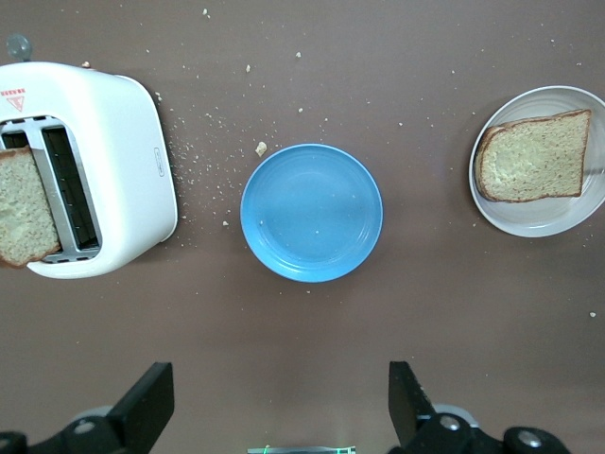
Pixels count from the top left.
### Tapping the toaster on its right edge sends it which way, toward the centre or away from the centre of the image?
(a) toward the centre (b) away from the centre
(b) away from the centre

### If someone looks at this photo as it is, which side, right or left, should they search for the toaster?
(a) left (b) right
(a) left

